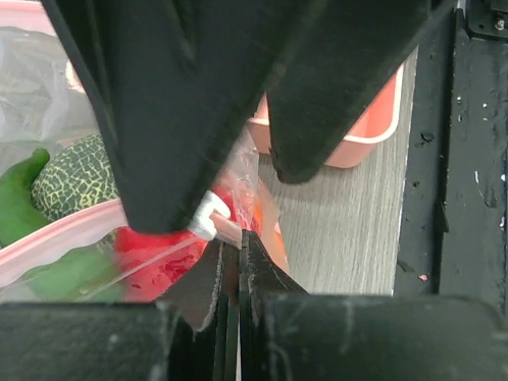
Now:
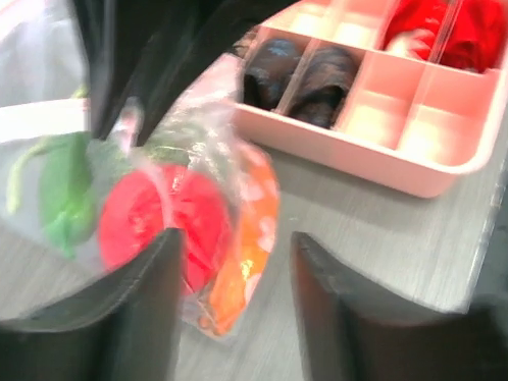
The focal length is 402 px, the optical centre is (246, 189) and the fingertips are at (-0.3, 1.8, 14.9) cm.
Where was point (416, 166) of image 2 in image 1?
[342, 142]
